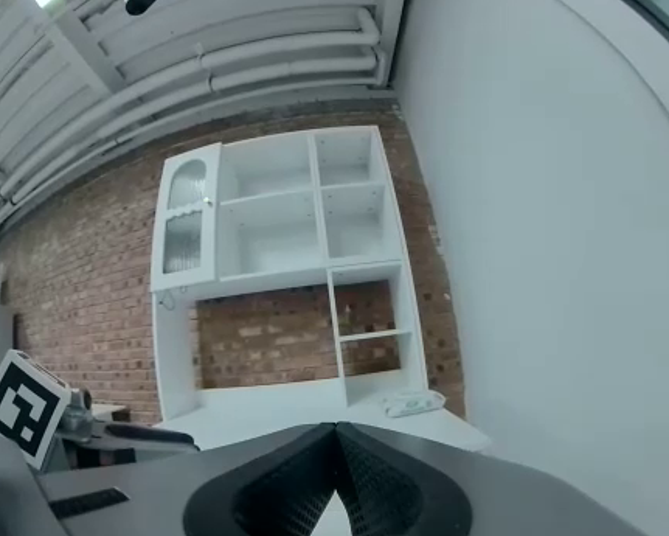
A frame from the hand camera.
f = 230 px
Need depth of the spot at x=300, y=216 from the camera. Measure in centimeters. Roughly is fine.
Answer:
about 107 cm
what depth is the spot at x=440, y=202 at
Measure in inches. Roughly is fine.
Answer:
about 44 in
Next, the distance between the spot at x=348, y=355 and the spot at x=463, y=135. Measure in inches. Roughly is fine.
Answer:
about 42 in
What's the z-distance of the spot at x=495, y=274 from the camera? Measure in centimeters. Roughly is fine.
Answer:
about 74 cm
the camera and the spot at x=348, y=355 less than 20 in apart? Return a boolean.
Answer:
false
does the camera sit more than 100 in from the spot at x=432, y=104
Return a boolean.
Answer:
false
